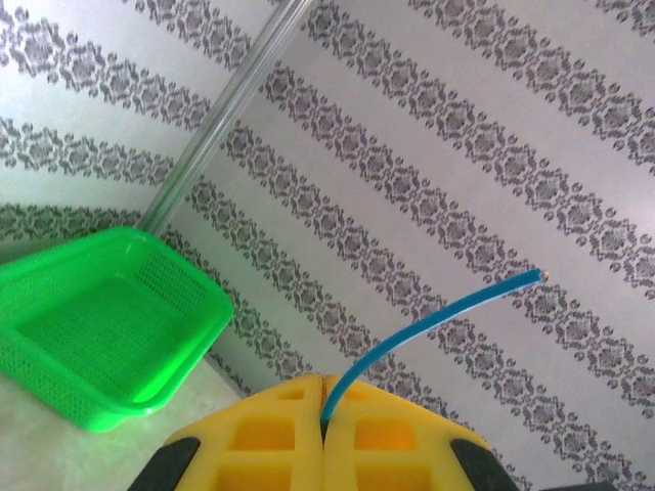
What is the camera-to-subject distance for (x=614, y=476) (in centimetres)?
61.1

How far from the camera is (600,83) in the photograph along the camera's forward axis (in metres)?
0.580

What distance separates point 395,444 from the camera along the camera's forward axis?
73 millimetres

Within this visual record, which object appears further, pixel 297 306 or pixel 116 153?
pixel 297 306

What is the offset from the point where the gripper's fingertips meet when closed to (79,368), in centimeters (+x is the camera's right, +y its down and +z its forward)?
(-34.0, 13.4, 46.7)

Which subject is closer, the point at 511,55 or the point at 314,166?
the point at 511,55

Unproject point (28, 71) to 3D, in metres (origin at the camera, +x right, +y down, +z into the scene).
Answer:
(-0.353, -0.215, 0.480)

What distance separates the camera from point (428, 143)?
0.669 meters

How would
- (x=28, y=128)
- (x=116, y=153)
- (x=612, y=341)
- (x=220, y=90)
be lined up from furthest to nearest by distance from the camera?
(x=220, y=90)
(x=116, y=153)
(x=612, y=341)
(x=28, y=128)

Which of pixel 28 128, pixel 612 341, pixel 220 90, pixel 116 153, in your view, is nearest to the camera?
pixel 28 128

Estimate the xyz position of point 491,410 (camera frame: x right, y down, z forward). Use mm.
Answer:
(285, 269, 665)

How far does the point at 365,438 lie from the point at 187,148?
805 millimetres

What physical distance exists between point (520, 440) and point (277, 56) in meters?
0.790

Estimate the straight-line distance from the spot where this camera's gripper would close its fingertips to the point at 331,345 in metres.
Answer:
0.675

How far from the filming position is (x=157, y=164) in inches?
30.01

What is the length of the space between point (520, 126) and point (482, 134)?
0.056 metres

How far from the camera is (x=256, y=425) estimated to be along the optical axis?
72 mm

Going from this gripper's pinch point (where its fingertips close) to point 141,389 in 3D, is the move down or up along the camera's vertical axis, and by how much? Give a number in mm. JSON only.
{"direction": "down", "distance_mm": 176}

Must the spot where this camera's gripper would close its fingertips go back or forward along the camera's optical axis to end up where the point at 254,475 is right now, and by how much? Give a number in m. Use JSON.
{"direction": "back", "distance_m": 0.034}

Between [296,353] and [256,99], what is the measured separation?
49.4cm

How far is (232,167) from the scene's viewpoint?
79.7cm

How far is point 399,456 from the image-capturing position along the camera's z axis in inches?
2.35

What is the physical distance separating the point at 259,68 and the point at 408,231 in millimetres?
405

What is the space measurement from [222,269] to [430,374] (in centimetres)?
44.6

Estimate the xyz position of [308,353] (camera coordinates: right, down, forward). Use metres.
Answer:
(-0.023, 0.200, 0.769)

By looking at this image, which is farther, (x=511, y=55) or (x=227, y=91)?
(x=227, y=91)

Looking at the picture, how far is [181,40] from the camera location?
0.613 metres
